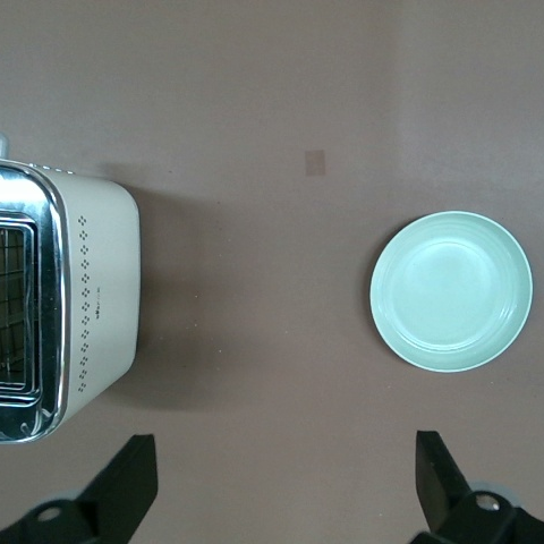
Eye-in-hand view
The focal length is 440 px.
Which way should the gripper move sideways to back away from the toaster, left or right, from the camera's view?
right

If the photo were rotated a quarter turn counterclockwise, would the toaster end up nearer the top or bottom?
bottom

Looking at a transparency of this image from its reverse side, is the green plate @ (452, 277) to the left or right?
left

